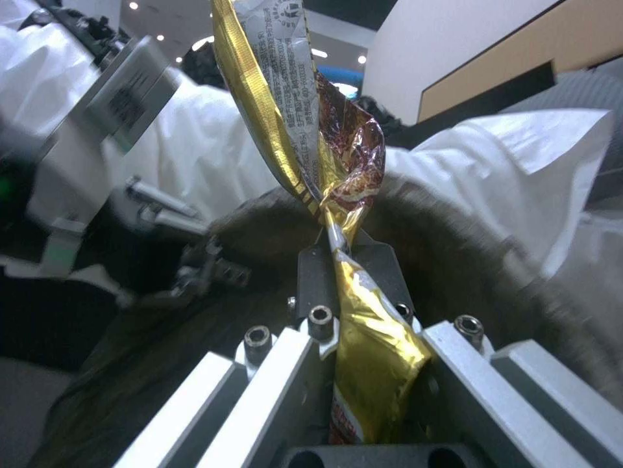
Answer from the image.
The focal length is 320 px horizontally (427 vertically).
**Question:** how far the wrapper at [305, 123] from the point at [488, 201]
Give it in centimeters. Just the number.
**Answer:** 31.0

**Question:** is the camera less than 21 cm away from the wrapper at [305, 123]
**Answer:** Yes.

**Question:** How far away does the point at [219, 145] sit from the point where this was shot? Give it in centimeters. Just the number.
**Answer:** 39.7

**Question:** What is the depth value of the point at [488, 201]? Give it in centimeters. Just the number.
**Answer:** 37.1

